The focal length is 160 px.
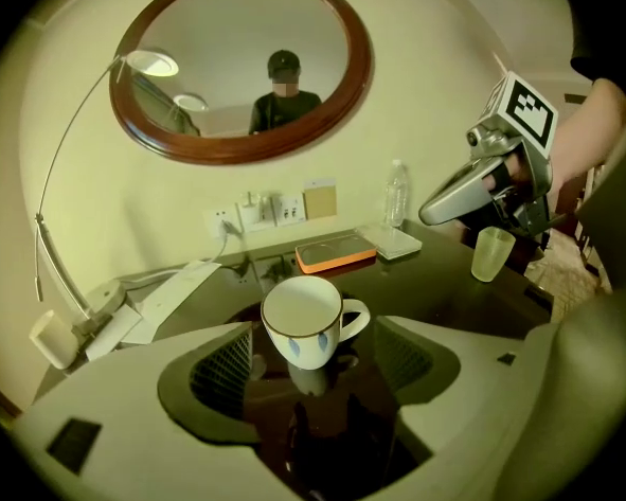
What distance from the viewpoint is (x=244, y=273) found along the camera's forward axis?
352 mm

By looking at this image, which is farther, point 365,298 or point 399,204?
point 399,204

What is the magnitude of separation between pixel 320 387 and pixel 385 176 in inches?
23.47

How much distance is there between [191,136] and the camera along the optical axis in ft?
0.92

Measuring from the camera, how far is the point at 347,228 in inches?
21.44

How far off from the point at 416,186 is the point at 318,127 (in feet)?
1.54

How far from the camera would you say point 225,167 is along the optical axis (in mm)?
356

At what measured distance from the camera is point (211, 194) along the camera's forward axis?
372 mm

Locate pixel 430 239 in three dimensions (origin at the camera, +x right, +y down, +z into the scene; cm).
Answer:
(35.1, -2.8, 41.8)

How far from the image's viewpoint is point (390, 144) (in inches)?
18.09

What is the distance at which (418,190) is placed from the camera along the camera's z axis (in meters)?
0.58

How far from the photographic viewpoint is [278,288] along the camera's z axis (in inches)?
6.54

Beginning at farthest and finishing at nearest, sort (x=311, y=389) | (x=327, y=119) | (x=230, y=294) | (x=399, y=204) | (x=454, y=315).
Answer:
(x=399, y=204)
(x=327, y=119)
(x=230, y=294)
(x=454, y=315)
(x=311, y=389)

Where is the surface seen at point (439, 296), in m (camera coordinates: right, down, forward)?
(0.224, 0.083, 0.240)

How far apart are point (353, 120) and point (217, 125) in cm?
38.2

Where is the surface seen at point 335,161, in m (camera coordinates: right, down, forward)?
(0.067, -0.265, 0.436)

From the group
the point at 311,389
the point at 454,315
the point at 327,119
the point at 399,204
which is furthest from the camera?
the point at 399,204

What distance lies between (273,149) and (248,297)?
348mm

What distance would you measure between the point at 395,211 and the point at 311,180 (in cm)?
29.8

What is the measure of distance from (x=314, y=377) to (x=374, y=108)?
674 millimetres

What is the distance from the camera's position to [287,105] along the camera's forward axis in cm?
32.1

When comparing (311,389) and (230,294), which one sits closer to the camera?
(311,389)

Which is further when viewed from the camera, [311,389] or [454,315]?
[454,315]
